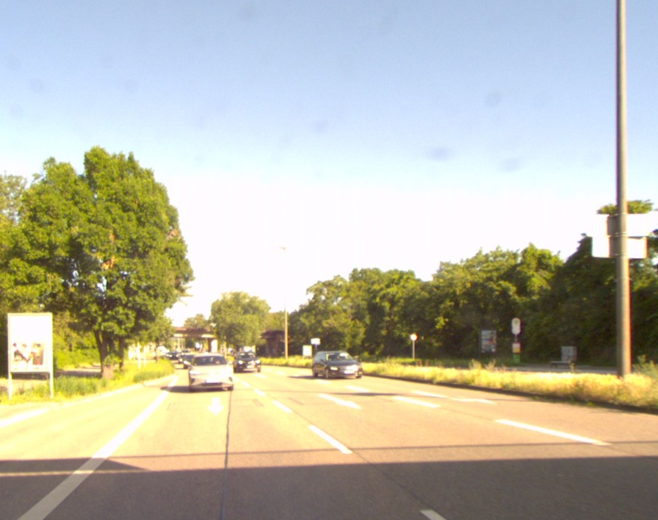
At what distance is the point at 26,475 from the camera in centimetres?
676

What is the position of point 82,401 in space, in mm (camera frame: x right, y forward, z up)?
(-8567, 17189, -4765)

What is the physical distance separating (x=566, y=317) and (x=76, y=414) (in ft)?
139

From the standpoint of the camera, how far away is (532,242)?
5689 centimetres

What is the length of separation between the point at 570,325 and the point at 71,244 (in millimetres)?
37924

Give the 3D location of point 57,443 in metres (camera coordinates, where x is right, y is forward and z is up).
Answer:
(-5.29, 9.39, -3.47)

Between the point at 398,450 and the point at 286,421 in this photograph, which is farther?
the point at 286,421

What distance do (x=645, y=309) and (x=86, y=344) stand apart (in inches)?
2319

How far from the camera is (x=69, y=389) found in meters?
16.9

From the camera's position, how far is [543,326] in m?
48.8

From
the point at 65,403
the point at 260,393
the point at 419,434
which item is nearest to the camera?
the point at 419,434

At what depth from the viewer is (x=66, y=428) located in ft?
37.9

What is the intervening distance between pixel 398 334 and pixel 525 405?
62.7m

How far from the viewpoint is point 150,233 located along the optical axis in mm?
25505

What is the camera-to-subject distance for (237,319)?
73386 millimetres

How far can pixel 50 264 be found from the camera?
24.6m

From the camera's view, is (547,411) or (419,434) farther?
(547,411)

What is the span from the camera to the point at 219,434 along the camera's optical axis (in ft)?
34.7

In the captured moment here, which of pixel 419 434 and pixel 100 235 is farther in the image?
pixel 100 235

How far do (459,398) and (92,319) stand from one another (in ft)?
72.0

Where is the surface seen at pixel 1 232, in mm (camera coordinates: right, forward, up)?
(-15804, 24275, 1553)

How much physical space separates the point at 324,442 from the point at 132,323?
773 inches

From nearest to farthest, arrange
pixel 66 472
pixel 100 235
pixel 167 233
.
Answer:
pixel 66 472
pixel 100 235
pixel 167 233
